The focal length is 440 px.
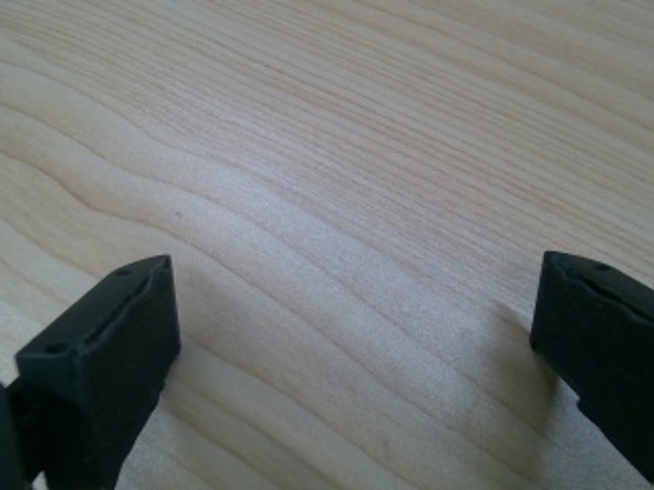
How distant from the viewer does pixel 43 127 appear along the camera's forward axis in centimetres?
13.1

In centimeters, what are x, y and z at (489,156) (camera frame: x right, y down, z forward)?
(4.7, -2.6, 12.9)

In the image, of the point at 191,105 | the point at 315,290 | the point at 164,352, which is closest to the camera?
the point at 164,352

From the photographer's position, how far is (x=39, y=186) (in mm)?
120

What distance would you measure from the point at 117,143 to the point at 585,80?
0.488 ft

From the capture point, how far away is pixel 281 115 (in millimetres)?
135

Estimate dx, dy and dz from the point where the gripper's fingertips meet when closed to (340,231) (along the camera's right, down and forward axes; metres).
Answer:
(-0.003, -0.012, 0.003)

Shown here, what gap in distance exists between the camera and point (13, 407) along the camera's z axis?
0.192ft

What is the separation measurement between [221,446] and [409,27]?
0.145m

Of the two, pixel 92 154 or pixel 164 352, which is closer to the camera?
pixel 164 352

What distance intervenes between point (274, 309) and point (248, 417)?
0.025 meters

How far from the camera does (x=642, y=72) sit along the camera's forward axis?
0.148 meters

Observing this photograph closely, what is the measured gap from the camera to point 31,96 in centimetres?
13.7

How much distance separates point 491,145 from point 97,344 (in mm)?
115

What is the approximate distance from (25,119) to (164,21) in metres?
0.059

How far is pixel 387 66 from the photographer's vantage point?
0.147m

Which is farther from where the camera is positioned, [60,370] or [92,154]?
[92,154]

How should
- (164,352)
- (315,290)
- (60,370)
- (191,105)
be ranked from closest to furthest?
(60,370) < (164,352) < (315,290) < (191,105)

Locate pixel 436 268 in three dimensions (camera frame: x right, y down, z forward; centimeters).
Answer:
(2.7, 0.6, 11.1)

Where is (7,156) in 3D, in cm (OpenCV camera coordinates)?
(-9.3, -2.6, 12.5)

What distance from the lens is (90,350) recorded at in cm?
5.9

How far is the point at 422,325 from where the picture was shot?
0.104 meters

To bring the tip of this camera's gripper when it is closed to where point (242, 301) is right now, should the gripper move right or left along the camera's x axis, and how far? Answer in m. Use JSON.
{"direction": "left", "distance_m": 0.027}

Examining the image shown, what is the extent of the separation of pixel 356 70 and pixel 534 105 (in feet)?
0.187

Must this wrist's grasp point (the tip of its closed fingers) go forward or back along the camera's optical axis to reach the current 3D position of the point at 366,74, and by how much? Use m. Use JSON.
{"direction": "forward", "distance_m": 0.032}

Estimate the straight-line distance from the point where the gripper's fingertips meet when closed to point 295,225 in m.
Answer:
0.021

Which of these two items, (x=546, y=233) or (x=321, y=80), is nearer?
(x=546, y=233)
